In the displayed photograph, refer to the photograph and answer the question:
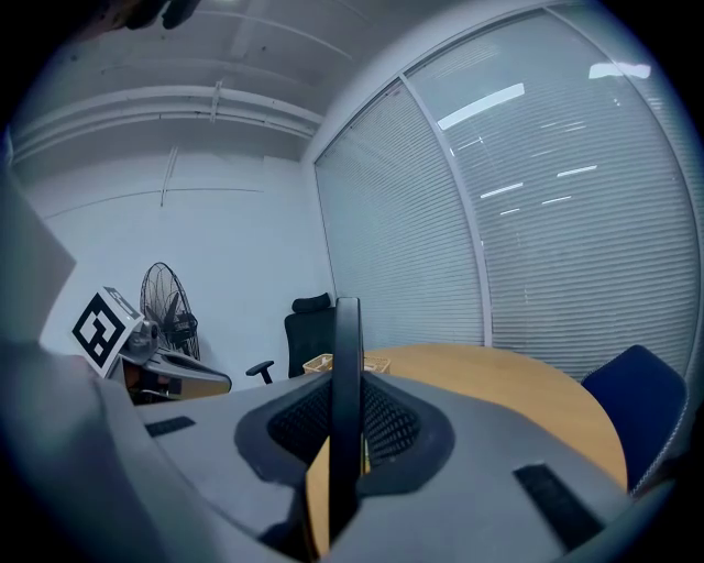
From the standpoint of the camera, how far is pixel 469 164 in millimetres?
536

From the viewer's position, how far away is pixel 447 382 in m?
0.45

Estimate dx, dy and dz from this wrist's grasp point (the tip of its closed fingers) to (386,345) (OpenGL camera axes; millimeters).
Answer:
(229, -345, -938)

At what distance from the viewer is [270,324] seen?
1.26 meters

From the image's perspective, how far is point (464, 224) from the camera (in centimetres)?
61.4

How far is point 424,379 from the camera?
493mm

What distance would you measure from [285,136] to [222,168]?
899 millimetres

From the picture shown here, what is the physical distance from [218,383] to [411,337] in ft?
2.99

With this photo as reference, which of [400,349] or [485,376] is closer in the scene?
[485,376]

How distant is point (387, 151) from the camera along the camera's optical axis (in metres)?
0.82

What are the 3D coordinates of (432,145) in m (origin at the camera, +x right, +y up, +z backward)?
(0.393, 0.687, -0.628)

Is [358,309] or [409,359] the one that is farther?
[409,359]

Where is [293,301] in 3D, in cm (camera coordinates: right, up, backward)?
(-52.2, -14.5, -140.2)

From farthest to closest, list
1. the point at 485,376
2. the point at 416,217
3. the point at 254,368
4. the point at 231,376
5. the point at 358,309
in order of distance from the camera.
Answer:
the point at 231,376 > the point at 254,368 > the point at 416,217 > the point at 485,376 > the point at 358,309

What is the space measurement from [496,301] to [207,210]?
6.345 ft

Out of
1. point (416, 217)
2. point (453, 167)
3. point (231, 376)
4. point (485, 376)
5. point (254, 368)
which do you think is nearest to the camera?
point (485, 376)

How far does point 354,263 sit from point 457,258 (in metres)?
0.68

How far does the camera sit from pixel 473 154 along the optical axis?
1.666 feet

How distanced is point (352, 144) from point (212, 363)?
192.5 centimetres

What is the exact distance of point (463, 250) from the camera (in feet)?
2.09

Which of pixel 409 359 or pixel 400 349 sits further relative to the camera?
pixel 400 349

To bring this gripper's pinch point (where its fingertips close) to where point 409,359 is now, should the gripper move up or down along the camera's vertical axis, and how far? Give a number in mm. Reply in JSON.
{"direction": "down", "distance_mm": 268}

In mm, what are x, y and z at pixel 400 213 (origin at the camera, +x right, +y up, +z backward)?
(261, 388, -841)

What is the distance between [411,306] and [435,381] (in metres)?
0.45

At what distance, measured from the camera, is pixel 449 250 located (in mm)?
684

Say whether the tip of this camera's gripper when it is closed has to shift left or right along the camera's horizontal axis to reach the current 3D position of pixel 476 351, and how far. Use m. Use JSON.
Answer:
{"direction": "right", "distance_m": 0.525}

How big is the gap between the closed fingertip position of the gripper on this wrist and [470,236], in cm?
75.7
